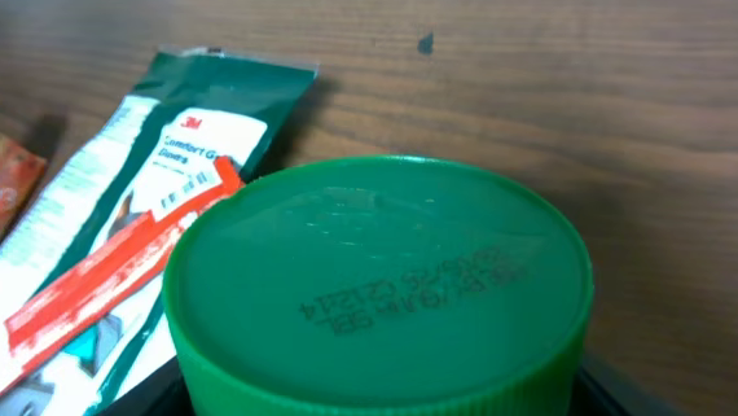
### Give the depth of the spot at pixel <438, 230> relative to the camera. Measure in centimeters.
7.5

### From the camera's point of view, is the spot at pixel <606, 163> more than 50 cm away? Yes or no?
No.

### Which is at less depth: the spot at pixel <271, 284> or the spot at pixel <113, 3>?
spot at pixel <271, 284>

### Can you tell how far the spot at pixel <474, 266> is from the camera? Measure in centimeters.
6.8

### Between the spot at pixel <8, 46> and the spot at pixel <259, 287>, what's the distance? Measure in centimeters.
41.0

